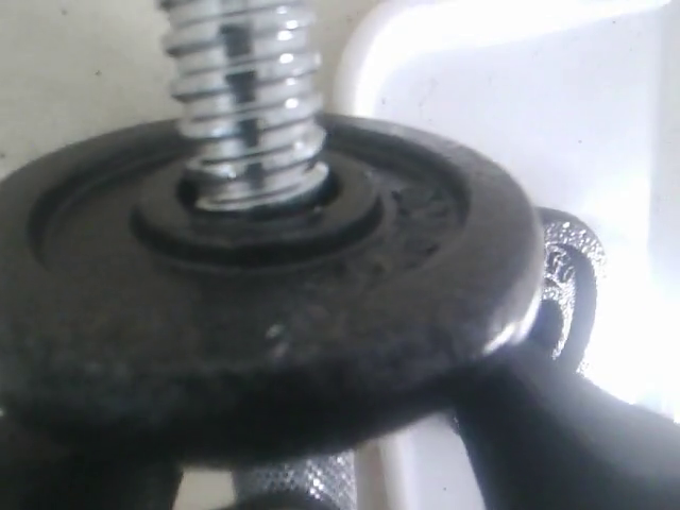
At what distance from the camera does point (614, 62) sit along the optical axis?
22.0 centimetres

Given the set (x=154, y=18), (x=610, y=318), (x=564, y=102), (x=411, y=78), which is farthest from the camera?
(x=610, y=318)

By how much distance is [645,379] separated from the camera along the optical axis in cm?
28.7

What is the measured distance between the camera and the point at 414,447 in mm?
198

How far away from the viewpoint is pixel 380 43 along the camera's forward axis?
0.156 meters

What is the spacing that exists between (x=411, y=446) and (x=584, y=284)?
97 mm

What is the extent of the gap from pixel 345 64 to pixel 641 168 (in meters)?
0.168

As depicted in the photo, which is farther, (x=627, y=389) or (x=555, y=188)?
(x=627, y=389)

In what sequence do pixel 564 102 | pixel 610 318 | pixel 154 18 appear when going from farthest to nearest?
1. pixel 610 318
2. pixel 564 102
3. pixel 154 18

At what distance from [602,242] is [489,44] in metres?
0.115

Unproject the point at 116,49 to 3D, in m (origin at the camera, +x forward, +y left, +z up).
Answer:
(0.122, 0.051, 0.042)

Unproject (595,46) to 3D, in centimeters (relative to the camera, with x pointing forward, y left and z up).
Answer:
(21.1, -10.3, 7.4)

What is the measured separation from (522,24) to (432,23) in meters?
0.042

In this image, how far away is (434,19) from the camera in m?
0.165

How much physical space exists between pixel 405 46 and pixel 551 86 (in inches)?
2.87

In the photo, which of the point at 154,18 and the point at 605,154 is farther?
the point at 605,154

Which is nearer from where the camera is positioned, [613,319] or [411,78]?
[411,78]

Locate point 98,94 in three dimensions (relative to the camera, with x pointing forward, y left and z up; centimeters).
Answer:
(12.1, 5.5, 3.2)

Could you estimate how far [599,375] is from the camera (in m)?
0.259

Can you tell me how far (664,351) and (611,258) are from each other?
3.45 inches

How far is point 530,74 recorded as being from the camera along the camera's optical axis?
19.4 centimetres

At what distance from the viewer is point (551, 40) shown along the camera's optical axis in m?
0.197

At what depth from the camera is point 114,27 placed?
12.0 cm
